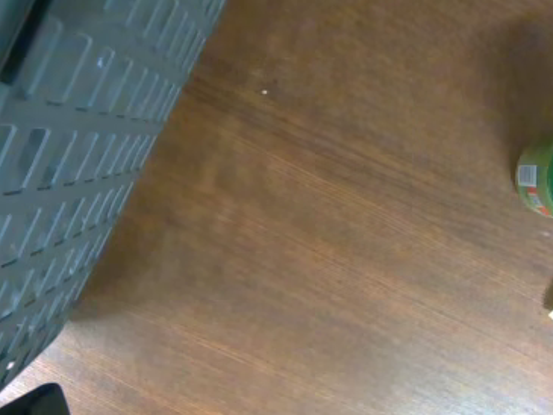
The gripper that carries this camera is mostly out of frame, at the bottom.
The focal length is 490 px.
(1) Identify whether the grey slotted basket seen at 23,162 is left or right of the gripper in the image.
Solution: Left, as far as I can tell.
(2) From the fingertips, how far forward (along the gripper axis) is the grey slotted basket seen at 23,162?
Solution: Close to 96 millimeters.
